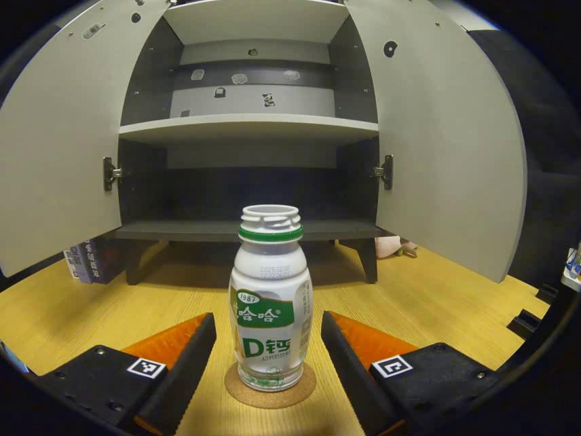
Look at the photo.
What's the camera depth reading for the bottle at 271,299?
Roughly 10.4 cm
At what distance from the camera does pixel 398,336 appear?
Roughly 23.3 cm
how much farther is the cabinet at 251,128 compared to pixel 408,338
Roughly 10.7 cm
Would you say pixel 160,252 lies more than 70 cm from where the camera is? Write 1 for yes and 0 for no.
0
is pixel 229,219 further away than 90 cm from cam
Write 1 for yes and 0 for no.
0
From the bottle at 271,299, how far is pixel 157,81?
Roughly 59.4 cm
how far between the cabinet at 251,128 and pixel 393,308
Roughly 41.3 cm
